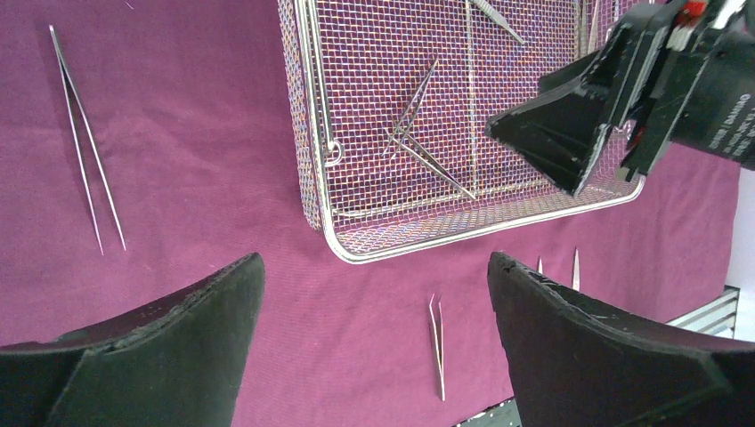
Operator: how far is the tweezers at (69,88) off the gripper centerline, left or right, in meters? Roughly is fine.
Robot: 0.18 meters left
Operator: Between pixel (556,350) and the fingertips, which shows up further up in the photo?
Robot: The fingertips
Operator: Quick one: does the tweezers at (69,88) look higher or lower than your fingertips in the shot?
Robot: Higher
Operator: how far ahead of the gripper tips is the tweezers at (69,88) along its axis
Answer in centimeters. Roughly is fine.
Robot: About 12 centimeters
